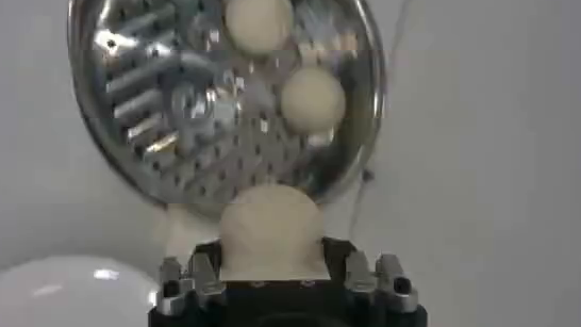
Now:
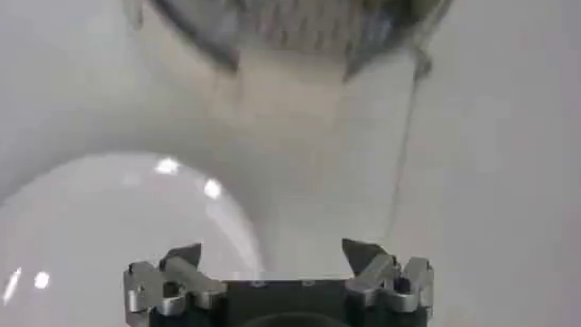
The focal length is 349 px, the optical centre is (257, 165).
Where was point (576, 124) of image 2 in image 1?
[514, 222]
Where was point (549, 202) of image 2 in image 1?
[488, 297]
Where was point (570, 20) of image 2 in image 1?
[509, 129]
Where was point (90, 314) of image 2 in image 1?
out of view
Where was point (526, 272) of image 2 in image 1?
out of view
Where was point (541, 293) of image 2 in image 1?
out of view
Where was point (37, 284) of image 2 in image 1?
out of view
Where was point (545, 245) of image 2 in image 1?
out of view
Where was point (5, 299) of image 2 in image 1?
out of view
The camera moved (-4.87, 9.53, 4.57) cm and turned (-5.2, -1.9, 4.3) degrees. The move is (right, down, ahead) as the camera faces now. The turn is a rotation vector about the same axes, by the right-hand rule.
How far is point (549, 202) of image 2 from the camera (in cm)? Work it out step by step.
In image 1: (488, 297)
Lens distortion: small
Without the rotation = (488, 297) rotated by (5.2, 1.9, -4.3) degrees = (506, 247)
Parallax in y = 247 - 202 = 45 px
Pixels from centre = 247 - 165 = 82 px
Depth = (focal length × move down - pixels from centre × move ahead) / parallax = (349 × 9.53 - 82 × 4.57) / 45 = (3325.97 - 374.74) / 45 = 2951.23 / 45 = 65.6 cm
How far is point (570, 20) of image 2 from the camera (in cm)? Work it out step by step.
In image 1: (509, 129)
Lens distortion: small
Without the rotation = (509, 129) rotated by (5.2, 1.9, -4.3) degrees = (527, 75)
Parallax in y = 75 - 20 = 55 px
Pixels from centre = 75 - 165 = -90 px
Depth = (focal length × move down - pixels from centre × move ahead) / parallax = (349 × 9.53 - (-90) × 4.57) / 55 = (3325.97 - (-411.3)) / 55 = 3737.27 / 55 = 68.0 cm
